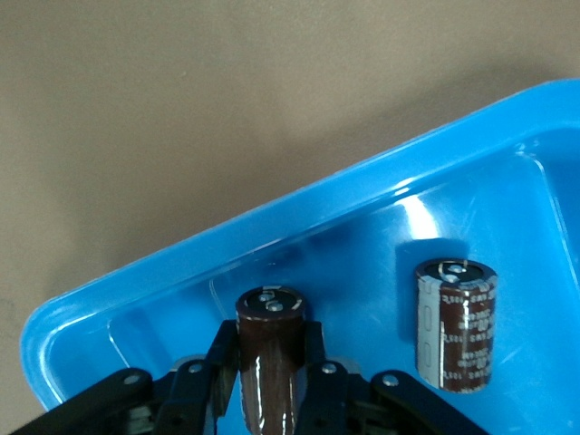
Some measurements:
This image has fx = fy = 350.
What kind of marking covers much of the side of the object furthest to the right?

Rows of pale printed text

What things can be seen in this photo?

Two dark brown cylindrical capacitors, a blue plastic tray, black gripper fingers and a plain brownish-grey surface are in view.

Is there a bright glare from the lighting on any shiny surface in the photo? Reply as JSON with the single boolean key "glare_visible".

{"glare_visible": true}

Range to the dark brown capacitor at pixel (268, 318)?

137mm or so.

